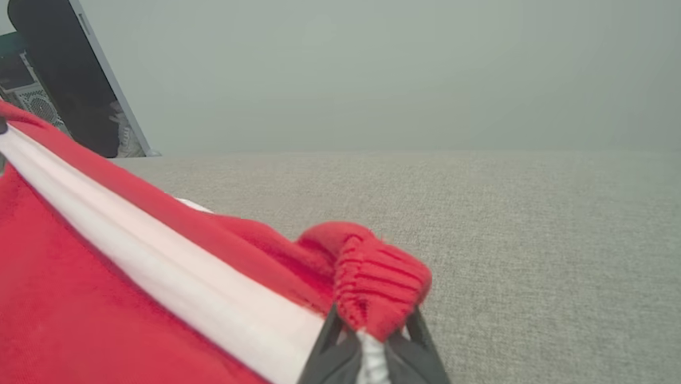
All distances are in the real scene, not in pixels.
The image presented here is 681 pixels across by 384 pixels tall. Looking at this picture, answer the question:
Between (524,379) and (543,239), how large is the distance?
0.084m

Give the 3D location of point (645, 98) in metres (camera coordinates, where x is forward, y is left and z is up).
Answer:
(0.475, -0.383, 0.118)

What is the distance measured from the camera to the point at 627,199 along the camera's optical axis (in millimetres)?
206

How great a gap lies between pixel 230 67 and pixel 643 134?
0.617m

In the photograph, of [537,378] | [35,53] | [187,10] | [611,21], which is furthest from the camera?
[35,53]

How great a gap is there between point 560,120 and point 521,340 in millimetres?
478

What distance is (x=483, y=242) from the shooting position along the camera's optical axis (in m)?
0.192

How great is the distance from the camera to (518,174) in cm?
25.4

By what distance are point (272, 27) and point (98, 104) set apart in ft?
2.557

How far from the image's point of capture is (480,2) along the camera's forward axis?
19.52 inches

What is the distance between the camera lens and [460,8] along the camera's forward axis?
508 millimetres

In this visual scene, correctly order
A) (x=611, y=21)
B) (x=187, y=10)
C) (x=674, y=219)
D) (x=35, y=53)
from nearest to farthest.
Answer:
(x=674, y=219) < (x=611, y=21) < (x=187, y=10) < (x=35, y=53)

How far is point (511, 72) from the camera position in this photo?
1.706ft

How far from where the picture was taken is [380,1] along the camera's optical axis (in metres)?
0.540

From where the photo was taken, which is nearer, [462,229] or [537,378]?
[537,378]

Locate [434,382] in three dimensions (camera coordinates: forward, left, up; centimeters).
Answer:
(6.3, -1.6, -3.2)

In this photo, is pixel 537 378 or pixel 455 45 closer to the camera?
pixel 537 378

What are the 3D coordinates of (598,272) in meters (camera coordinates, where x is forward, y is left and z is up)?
(0.161, -0.111, -0.035)

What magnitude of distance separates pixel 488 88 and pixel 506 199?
0.363 metres

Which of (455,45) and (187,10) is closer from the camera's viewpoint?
(455,45)

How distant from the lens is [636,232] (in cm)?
18.0

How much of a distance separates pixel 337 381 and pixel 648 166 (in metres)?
0.267

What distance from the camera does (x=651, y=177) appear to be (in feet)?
0.737
